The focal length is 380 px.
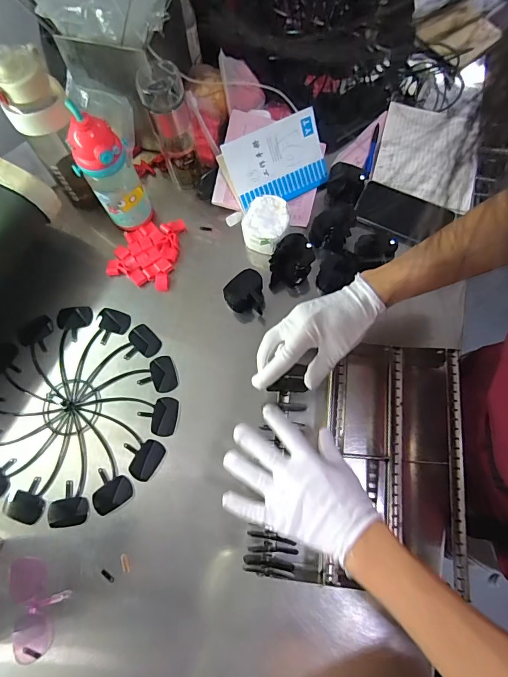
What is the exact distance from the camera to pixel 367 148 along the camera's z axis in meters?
0.71

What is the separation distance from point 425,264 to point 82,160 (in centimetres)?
48.0

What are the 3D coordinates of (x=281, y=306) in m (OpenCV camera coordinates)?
(0.048, -0.057, 0.674)

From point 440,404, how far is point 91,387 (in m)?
0.55

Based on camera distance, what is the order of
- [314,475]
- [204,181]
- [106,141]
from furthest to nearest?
[204,181]
[106,141]
[314,475]

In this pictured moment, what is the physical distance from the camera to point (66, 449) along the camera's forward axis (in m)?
0.58

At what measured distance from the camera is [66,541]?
53.4cm

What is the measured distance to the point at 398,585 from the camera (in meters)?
0.36

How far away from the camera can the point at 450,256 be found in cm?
43.9

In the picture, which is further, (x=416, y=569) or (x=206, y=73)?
(x=206, y=73)

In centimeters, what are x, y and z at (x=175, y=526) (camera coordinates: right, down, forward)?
(-11.1, 26.6, 54.0)

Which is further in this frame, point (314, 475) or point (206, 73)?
point (206, 73)

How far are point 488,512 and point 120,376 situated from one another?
1.890 feet

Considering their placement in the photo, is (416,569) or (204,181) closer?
(416,569)

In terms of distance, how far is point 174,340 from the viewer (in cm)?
62.7

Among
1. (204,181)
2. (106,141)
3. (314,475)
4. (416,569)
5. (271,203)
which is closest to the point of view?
(416,569)

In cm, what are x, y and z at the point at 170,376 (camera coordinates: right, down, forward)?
(-13.3, 6.1, 60.9)

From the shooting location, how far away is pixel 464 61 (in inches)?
30.79

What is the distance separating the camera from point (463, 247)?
1.434ft

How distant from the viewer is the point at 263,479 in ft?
1.45

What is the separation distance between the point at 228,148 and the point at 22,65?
0.29 metres

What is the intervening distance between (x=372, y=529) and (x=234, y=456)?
16.5 centimetres

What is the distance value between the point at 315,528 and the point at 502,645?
0.566 feet
